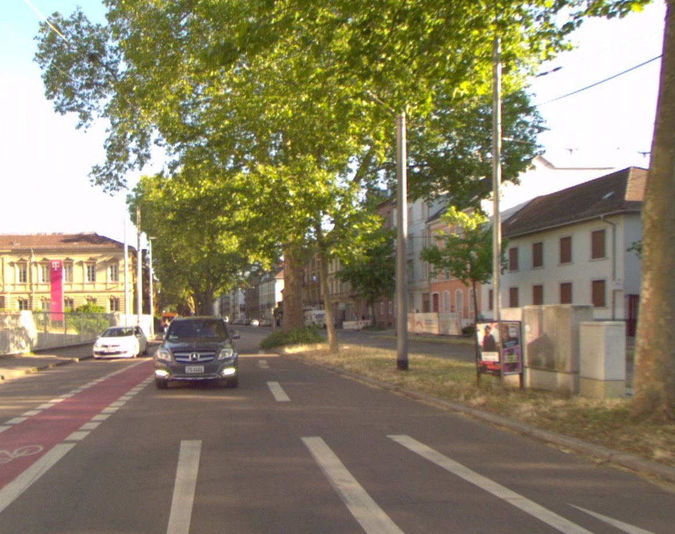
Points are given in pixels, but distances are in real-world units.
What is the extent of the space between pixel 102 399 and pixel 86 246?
5461 cm

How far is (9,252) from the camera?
2182 inches

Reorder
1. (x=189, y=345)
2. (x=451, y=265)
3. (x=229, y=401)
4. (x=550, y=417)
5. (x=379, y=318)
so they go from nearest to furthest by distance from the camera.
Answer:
(x=550, y=417) → (x=229, y=401) → (x=189, y=345) → (x=451, y=265) → (x=379, y=318)

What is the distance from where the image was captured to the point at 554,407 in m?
9.39

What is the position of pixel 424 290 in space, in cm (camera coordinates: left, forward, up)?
(-855, 6323, -278)

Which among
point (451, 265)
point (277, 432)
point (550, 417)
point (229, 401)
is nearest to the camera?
point (277, 432)

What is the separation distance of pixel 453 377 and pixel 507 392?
2.84 metres

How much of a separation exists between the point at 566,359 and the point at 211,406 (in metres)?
5.96

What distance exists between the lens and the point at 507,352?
940 cm

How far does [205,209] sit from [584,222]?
3089 centimetres

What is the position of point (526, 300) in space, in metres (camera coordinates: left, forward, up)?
(-13.96, 47.53, -2.90)

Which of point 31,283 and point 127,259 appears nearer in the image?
point 127,259

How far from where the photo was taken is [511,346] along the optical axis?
31.3ft

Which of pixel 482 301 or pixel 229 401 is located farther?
pixel 482 301

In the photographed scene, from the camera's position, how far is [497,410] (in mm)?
8770

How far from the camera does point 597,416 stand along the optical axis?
855 centimetres

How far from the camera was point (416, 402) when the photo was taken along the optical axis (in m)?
9.94

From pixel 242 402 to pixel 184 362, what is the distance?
5.07 ft

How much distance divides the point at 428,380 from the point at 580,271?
3252cm

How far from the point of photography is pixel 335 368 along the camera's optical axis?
1574 cm

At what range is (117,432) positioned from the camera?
6.96 m

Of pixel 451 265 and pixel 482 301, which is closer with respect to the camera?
pixel 451 265

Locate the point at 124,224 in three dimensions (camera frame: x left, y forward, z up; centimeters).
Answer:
(2084, 4901, 443)
